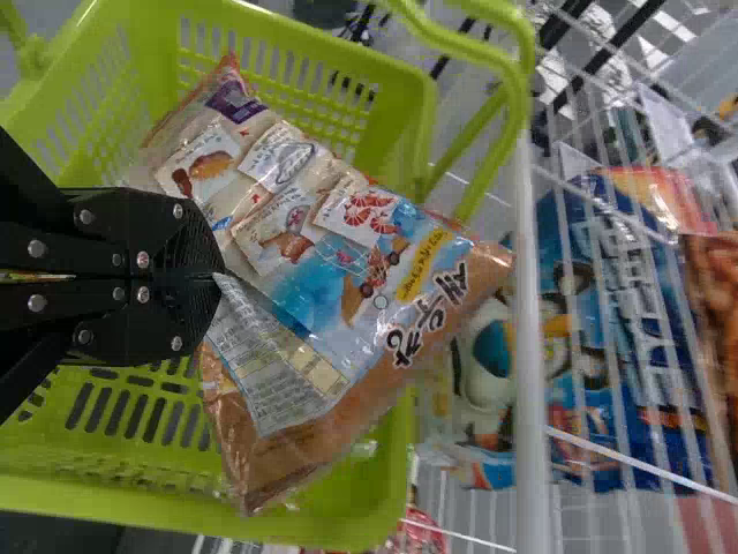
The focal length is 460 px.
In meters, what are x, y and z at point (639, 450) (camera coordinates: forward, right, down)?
(0.300, 0.177, 0.118)

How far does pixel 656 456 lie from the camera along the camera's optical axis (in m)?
0.29

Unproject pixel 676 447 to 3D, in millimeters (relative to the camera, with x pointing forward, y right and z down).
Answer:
(295, 198, 114)

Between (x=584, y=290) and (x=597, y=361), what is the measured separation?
6.3 cm

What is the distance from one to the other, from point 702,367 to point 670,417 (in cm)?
4.4

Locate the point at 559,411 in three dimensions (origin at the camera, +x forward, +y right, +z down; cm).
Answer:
(34.4, 14.1, 10.4)

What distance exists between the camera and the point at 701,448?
0.962 ft

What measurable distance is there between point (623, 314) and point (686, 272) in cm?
5.8

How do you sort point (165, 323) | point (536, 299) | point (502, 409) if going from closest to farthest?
point (165, 323) → point (536, 299) → point (502, 409)

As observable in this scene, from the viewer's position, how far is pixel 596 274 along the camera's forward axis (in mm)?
371

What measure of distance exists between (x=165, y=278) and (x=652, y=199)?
0.40 m

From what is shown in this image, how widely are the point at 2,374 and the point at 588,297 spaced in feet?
1.22

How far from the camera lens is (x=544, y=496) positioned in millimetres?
164

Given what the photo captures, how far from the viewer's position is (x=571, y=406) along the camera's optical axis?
1.113 ft

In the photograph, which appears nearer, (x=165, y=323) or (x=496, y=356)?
(x=165, y=323)

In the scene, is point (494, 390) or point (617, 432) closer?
point (617, 432)

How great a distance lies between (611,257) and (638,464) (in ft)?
0.70

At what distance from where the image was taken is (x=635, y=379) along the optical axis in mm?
318

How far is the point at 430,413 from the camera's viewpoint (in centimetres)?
43.6

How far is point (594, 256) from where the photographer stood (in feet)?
1.23

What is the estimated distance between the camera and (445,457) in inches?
17.06

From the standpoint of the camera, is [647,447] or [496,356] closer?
[647,447]

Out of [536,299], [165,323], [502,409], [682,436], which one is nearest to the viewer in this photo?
[165,323]
